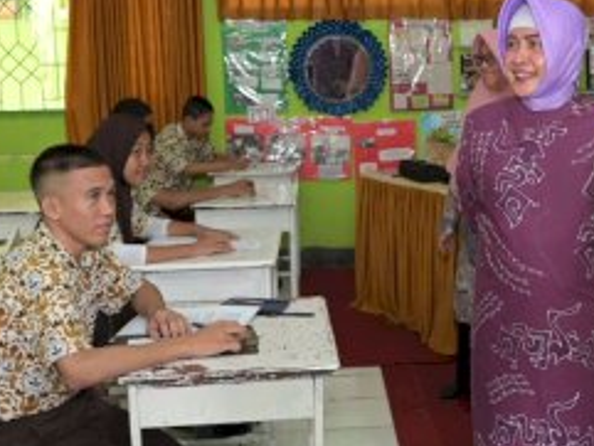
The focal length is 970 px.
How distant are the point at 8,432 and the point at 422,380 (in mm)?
2183

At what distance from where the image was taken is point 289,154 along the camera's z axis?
20.4ft

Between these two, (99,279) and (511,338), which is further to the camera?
(99,279)

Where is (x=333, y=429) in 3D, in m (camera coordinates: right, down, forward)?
(0.14, 0.76, 3.62)

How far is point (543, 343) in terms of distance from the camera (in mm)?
2000

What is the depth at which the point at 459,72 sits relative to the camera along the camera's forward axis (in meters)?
6.08

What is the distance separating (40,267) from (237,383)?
0.51 meters

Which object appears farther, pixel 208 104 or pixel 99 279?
pixel 208 104

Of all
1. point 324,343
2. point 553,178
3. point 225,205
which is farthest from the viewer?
point 225,205

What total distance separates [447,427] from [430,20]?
10.3ft

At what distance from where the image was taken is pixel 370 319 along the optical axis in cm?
505

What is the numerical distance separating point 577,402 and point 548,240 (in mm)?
354

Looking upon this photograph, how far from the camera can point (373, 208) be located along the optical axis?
16.3 ft

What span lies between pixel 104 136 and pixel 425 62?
306 cm

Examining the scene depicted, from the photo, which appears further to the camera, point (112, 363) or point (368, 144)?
point (368, 144)

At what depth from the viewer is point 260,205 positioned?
4596 millimetres

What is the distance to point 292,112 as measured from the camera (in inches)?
243

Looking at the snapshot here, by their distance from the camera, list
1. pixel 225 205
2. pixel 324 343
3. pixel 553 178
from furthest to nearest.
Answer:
pixel 225 205
pixel 324 343
pixel 553 178

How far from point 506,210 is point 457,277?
178cm

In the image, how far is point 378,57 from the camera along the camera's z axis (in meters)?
6.07

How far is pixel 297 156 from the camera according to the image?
620cm

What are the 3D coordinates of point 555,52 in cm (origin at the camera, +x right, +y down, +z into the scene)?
(53, -35, 193)

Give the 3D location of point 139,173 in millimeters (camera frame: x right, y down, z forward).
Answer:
(-554, -177, 3514)
